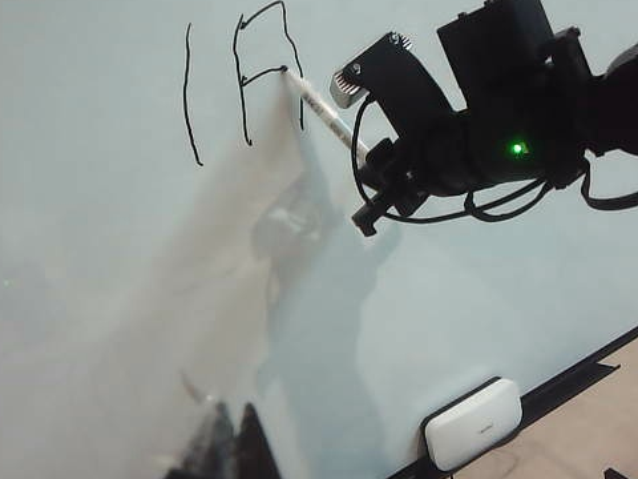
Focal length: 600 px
1. Please estimate how far the whiteboard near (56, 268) lies ahead of the gripper tips along its pointing axis. Report lengths in meters. Just the number.
0.329
